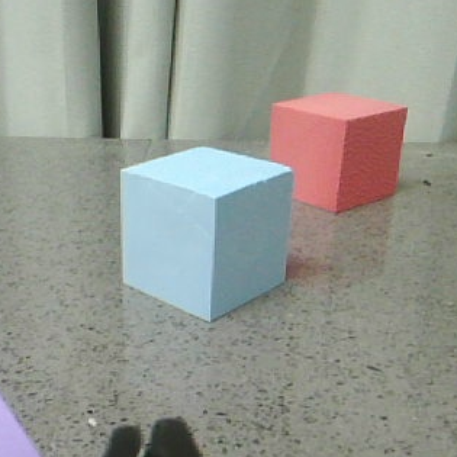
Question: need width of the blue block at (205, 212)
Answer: approx. 8.2 centimetres

